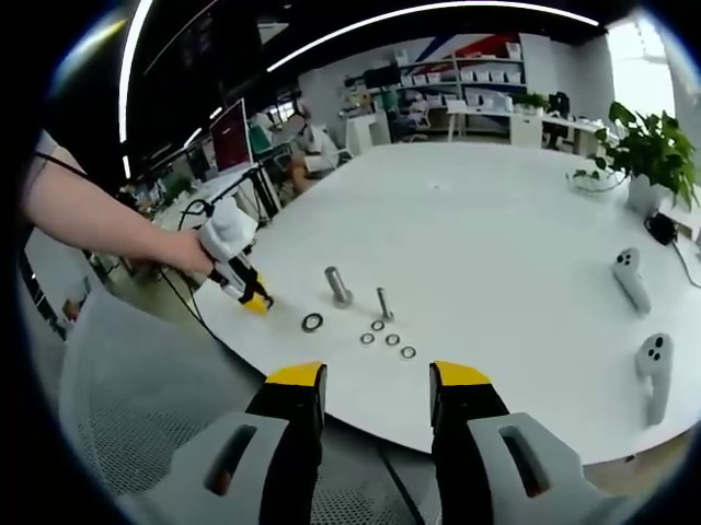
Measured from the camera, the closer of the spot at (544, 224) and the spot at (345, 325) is the spot at (345, 325).
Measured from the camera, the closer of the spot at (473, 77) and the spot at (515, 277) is the spot at (515, 277).
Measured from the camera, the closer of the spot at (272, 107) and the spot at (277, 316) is the spot at (277, 316).
